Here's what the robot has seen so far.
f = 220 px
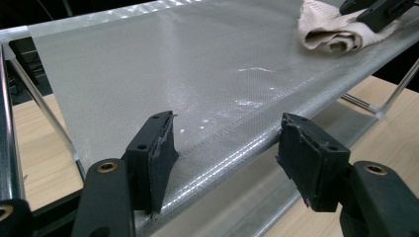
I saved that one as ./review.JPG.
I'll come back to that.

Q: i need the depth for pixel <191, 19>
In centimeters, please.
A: 27.6 centimeters
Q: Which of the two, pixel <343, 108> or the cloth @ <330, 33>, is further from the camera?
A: pixel <343, 108>
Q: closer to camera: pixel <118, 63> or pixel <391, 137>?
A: pixel <118, 63>
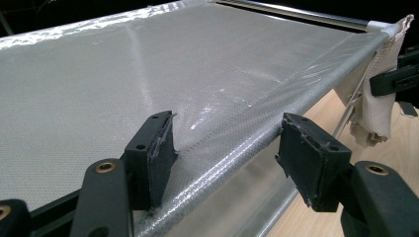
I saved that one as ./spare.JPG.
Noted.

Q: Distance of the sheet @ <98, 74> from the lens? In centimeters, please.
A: 22.1 centimeters
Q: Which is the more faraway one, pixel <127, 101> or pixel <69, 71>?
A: pixel <69, 71>
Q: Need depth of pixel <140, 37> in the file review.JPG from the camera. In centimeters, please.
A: 24.3 centimeters
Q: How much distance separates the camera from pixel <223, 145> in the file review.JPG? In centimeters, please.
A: 11.2 centimeters
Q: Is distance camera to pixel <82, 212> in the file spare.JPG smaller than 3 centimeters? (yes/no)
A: no
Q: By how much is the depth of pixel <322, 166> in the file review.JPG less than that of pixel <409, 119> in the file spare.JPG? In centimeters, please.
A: 32.7 centimeters
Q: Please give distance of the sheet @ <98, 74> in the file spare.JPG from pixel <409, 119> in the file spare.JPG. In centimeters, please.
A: 51.8 centimeters
